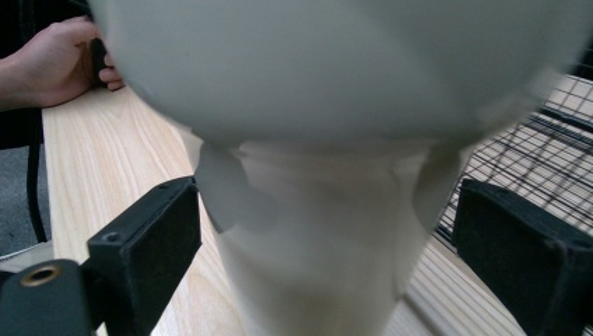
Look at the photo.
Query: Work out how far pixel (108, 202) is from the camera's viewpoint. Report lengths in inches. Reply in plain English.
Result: Looking through the camera, pixel (108, 202) is about 8.9 in away.
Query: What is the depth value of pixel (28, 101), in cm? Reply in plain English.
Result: Pixel (28, 101) has a depth from the camera of 32.6 cm.
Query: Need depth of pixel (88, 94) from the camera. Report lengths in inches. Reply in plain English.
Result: From the lens, pixel (88, 94) is about 14.3 in away.
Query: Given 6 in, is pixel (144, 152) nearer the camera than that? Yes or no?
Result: No.
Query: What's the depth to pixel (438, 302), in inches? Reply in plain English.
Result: Along the camera's viewing axis, pixel (438, 302) is 6.6 in out.
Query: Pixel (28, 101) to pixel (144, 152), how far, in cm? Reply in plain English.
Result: The 3D distance between pixel (28, 101) and pixel (144, 152) comes to 17.0 cm.
